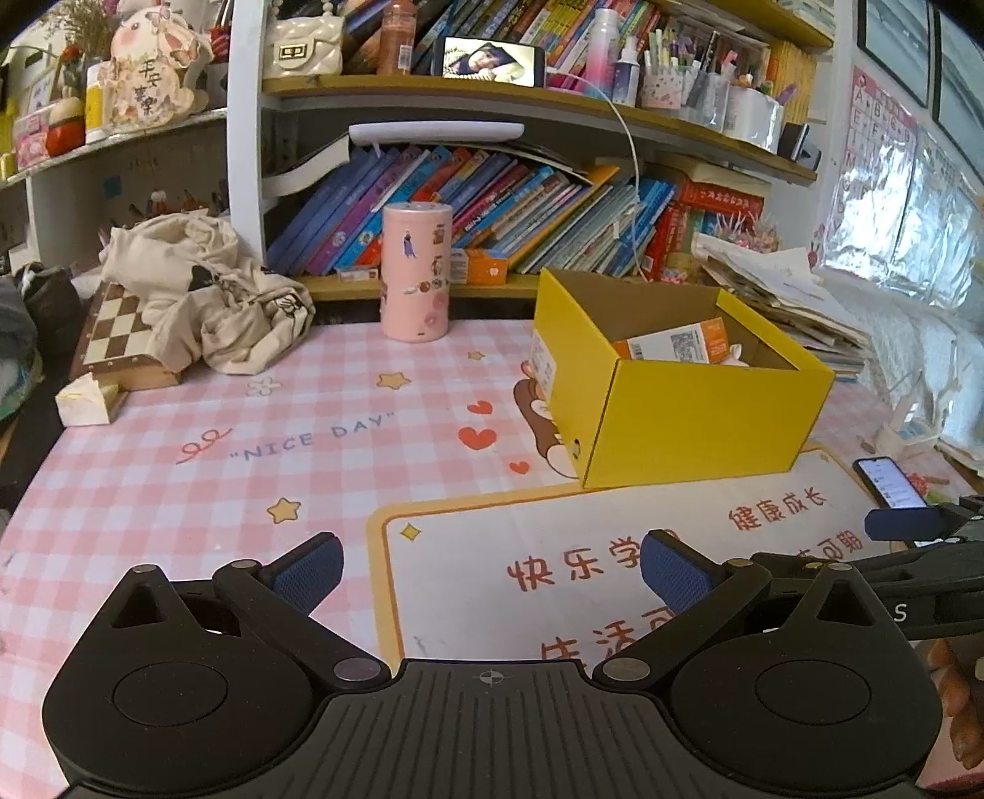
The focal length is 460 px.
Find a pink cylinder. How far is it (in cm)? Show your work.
Position in the image: (416, 279)
Edge pixels: (380, 272), (450, 273)
Size in pixels = sqrt((450 - 380)^2 + (273 - 272)^2) = 70 px
Real size: about 8.3 cm
Depth = focal length * real size / size in pixels = 460 * 8.3 / 70 = 54.5 cm
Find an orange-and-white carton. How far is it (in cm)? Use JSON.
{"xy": [677, 340], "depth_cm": 41.0}
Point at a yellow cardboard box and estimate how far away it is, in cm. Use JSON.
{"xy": [695, 417], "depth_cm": 33.9}
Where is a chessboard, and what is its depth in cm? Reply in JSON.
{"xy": [120, 325], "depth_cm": 39.8}
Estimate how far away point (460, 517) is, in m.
0.33
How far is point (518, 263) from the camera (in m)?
0.69
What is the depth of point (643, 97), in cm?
55.3
